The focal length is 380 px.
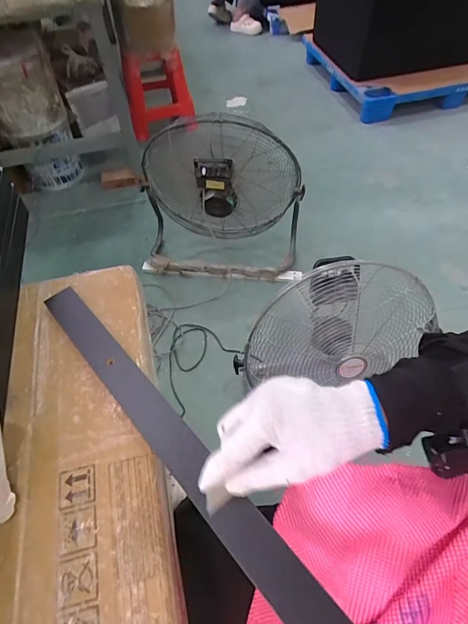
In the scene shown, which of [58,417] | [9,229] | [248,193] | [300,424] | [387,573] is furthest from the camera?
[248,193]

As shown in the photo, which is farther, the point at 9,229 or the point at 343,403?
the point at 9,229

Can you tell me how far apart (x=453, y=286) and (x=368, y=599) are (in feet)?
4.386

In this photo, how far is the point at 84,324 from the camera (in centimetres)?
43.4

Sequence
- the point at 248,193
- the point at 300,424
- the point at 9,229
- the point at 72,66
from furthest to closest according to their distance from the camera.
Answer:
the point at 72,66 > the point at 248,193 > the point at 9,229 > the point at 300,424

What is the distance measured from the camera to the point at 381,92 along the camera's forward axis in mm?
2228

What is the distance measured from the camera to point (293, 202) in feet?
4.664

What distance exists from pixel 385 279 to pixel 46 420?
85.0 cm

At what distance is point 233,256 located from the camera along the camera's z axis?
164.5 cm

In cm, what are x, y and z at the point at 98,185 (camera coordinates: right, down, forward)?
(-64.2, -59.8, 179.0)

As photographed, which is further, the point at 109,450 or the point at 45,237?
the point at 45,237

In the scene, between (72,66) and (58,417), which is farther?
(72,66)

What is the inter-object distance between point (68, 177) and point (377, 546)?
6.040 feet

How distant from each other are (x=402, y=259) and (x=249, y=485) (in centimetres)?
163.7

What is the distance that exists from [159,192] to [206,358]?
64.9 centimetres

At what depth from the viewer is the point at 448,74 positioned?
7.245ft

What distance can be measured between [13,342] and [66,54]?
5.342 ft

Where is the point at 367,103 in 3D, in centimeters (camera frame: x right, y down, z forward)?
(80.4, -125.7, 228.5)

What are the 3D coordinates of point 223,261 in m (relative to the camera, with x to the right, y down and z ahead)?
(-0.044, -0.225, 1.671)

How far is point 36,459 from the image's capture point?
0.358 meters

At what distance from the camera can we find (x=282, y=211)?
1468 millimetres

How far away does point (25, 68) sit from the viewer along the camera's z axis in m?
1.301

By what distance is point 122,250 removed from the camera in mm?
1630
